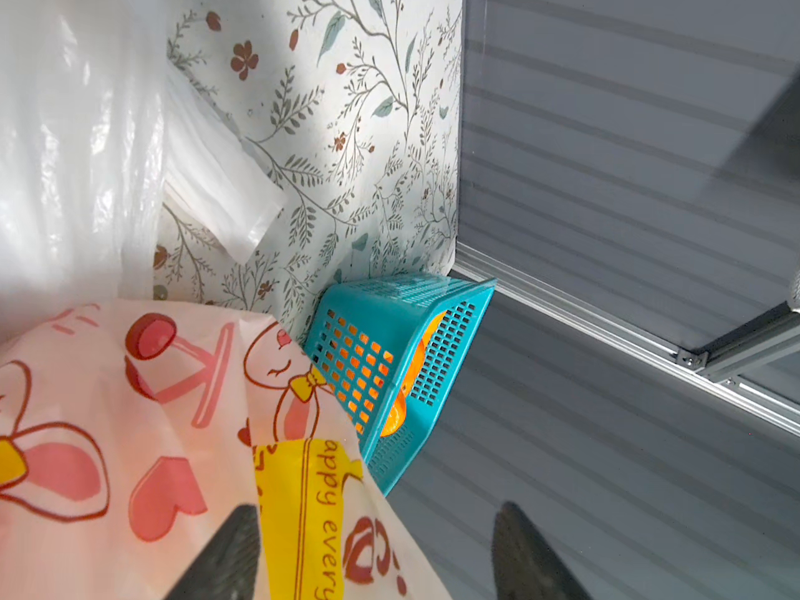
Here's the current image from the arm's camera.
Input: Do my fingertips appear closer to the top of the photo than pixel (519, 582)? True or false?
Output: true
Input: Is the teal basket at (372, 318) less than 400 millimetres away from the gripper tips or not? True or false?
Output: true
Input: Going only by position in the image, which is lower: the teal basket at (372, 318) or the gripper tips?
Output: the gripper tips
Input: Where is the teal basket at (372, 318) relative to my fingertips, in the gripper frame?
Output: left: 1 millimetre, down: 85 millimetres, forward: 228 millimetres
